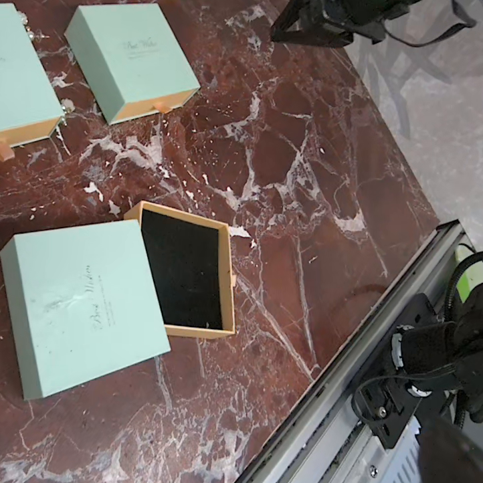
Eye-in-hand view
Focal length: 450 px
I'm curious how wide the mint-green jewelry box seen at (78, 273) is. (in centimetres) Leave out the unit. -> 9.5
